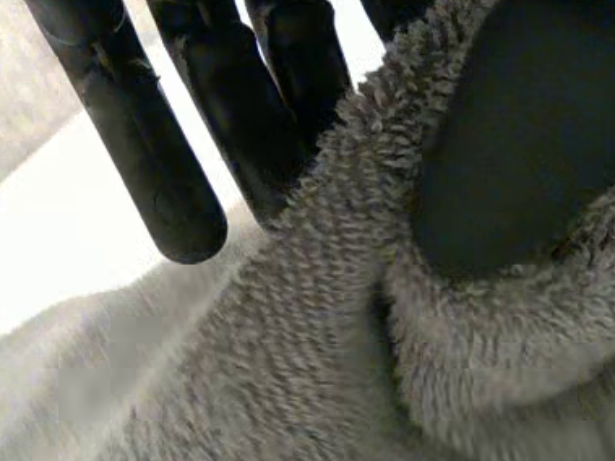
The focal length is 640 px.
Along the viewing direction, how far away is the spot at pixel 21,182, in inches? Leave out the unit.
24.6

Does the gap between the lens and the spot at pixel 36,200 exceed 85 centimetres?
no

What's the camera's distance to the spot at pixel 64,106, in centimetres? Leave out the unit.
68.4

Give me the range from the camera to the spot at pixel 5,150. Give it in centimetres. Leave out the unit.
64.5

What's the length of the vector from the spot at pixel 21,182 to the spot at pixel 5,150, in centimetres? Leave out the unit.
4.5

